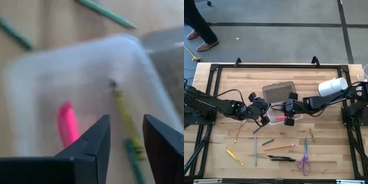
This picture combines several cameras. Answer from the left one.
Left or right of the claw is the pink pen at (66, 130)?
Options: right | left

left

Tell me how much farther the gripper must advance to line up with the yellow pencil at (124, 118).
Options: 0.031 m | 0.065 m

0.065 m

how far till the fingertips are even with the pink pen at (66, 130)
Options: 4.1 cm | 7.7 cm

4.1 cm

